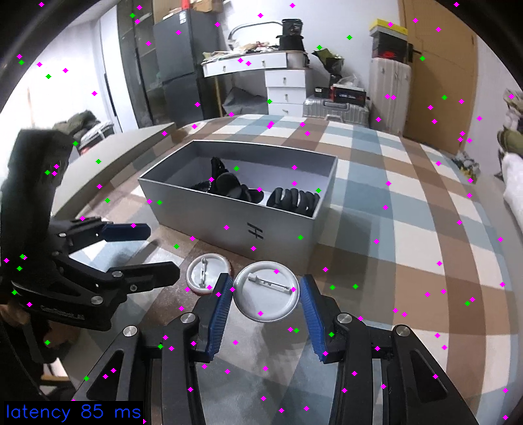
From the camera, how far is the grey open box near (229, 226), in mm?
roughly 155 mm

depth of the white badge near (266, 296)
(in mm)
roughly 120 mm

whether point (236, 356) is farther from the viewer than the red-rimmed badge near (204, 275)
no

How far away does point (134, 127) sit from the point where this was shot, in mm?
roughly 2176 mm

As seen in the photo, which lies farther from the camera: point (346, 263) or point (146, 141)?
point (146, 141)

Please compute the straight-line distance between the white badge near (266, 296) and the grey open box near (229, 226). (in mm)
roughly 64 mm

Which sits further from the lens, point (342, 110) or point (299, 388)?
point (342, 110)

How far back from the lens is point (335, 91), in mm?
roughly 1077 mm

